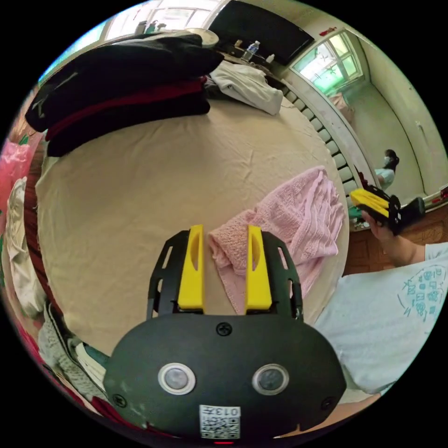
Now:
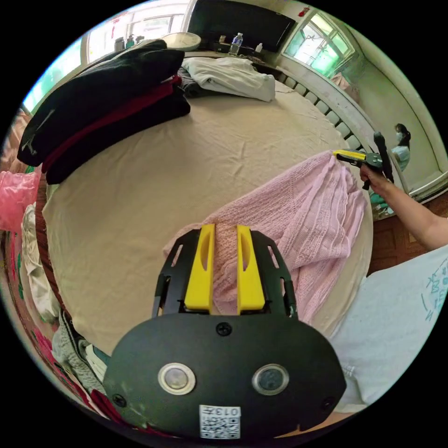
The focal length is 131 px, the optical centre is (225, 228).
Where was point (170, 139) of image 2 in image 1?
[188, 134]
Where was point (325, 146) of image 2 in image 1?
[315, 162]
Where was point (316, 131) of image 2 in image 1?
[309, 148]
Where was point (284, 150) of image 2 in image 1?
[283, 162]
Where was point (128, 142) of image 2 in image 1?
[145, 128]
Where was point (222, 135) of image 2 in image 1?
[235, 141]
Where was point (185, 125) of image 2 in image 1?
[203, 124]
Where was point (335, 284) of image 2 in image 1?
[317, 281]
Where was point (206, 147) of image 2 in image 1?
[221, 149]
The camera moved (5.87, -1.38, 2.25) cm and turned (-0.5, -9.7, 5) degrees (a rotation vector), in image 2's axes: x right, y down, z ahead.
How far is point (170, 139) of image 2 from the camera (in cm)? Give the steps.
Same point in image 1: (188, 134)
Lens distortion: too large to triangulate
Estimated depth ≈ 22.1 cm
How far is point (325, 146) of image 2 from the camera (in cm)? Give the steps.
Same point in image 1: (315, 162)
Lens distortion: too large to triangulate
Estimated depth ≈ 38.5 cm
